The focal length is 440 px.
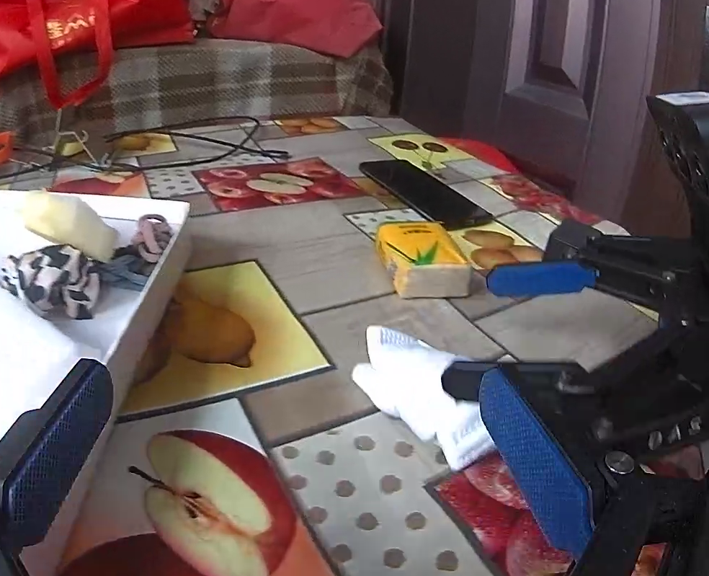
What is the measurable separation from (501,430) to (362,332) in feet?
0.55

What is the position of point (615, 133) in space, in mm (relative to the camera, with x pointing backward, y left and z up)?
(-627, -454, 244)

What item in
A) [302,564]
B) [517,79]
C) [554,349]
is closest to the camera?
[302,564]

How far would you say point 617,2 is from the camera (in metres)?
0.54

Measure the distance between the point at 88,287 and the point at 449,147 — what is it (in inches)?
21.64

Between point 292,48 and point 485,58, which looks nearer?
point 292,48

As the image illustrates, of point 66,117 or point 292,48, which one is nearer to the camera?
point 66,117

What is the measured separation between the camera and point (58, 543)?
0.380ft

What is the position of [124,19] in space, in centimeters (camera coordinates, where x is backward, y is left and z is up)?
(-51.9, 34.3, 40.9)

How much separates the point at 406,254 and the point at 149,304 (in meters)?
0.17

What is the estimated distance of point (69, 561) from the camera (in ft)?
0.38

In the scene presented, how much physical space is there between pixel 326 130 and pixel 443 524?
570 mm

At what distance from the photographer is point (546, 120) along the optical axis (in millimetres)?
758

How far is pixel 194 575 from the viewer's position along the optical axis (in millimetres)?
129

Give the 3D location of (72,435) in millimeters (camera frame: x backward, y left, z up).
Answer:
(-79, 60, -34)

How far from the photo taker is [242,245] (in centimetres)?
33.5

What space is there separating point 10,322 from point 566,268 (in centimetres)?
27.2

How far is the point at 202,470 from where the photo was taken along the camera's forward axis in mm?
170

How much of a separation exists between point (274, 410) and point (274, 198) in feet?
0.85

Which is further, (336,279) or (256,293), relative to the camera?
(336,279)

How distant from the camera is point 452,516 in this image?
168mm

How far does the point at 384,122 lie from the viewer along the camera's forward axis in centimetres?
69.2

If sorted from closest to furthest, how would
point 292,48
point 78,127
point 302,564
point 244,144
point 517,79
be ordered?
point 302,564 < point 244,144 < point 78,127 < point 292,48 < point 517,79
